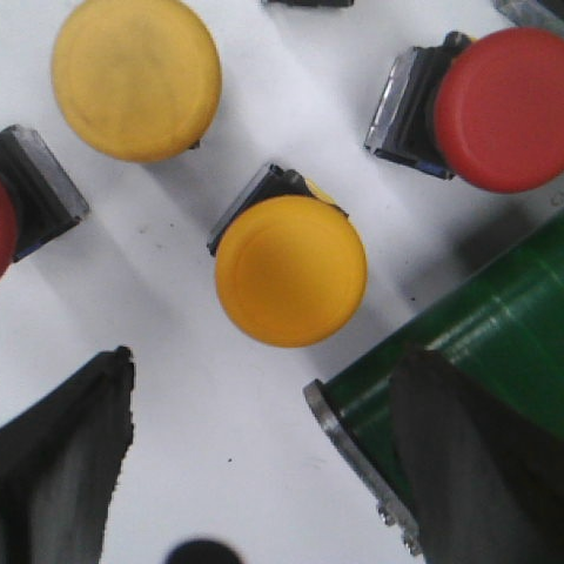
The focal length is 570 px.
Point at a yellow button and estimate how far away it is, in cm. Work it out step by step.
Pixel: (138, 82)
Endpoints: (53, 81), (220, 81)
Apparent size = 220 - 53 = 167 px
Real size ≈ 3.7 cm
Depth = focal length * real size / apparent size = 570 * 3.7 / 167 = 12.6 cm
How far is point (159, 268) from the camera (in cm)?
21.6
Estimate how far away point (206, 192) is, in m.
0.211
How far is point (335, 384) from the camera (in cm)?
16.6
